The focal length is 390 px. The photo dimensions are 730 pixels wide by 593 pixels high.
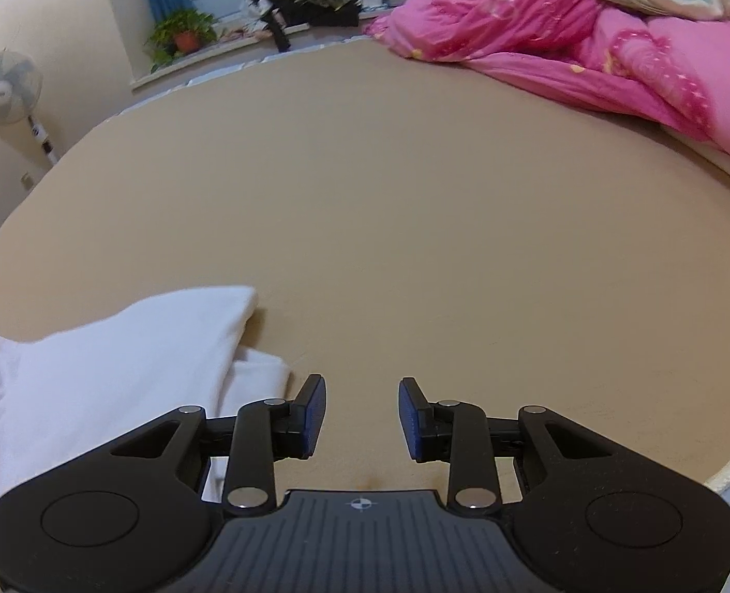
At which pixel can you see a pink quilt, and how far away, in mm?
[598,35], 569 mm

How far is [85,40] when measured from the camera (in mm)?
1319

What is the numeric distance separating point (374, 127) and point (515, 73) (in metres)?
0.362

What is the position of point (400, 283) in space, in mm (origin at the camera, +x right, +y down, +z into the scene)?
(31, -12, 340)

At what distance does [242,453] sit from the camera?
0.073 metres

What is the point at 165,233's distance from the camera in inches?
18.31

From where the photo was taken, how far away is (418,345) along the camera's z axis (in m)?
0.292

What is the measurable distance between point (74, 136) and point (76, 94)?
0.256 m

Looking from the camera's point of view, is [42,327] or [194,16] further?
[194,16]

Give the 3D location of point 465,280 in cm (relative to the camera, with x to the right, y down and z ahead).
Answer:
(8.8, -1.4, 33.2)

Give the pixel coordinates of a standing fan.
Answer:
(4, 87)

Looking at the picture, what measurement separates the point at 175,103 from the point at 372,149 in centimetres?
91.3

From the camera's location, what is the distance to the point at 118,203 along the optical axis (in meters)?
0.573

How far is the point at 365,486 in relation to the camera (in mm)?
222

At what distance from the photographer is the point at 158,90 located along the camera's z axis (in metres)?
1.689

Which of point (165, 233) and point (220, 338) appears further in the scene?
point (165, 233)

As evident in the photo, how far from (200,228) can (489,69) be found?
2.302 ft

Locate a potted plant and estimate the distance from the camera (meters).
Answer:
[179,31], 1.714 meters

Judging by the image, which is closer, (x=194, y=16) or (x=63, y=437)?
(x=63, y=437)

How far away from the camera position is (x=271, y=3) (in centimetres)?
156.9
